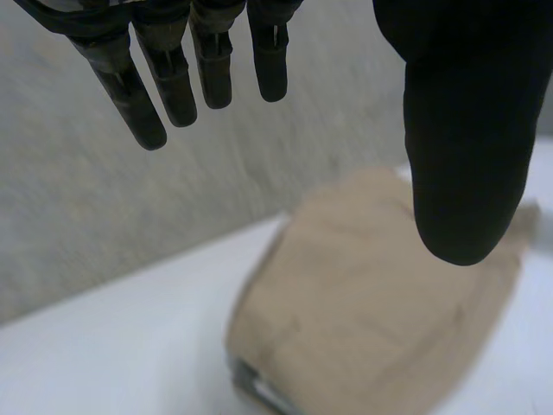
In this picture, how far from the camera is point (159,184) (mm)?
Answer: ~645 millimeters
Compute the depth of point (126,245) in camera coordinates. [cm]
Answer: ~64.7 centimeters
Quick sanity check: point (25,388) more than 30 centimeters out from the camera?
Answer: Yes
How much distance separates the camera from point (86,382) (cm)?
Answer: ~42.2 centimeters
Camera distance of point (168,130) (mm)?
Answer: ~630 millimeters
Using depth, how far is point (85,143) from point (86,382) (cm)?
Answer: ~38.3 centimeters
